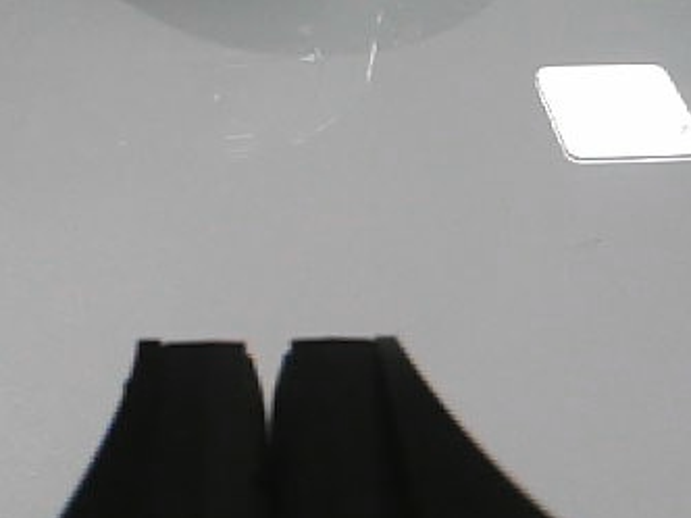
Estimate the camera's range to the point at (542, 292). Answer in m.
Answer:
0.431 m.
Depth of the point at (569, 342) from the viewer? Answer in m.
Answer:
0.415 m.
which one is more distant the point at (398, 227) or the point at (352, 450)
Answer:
The point at (398, 227).
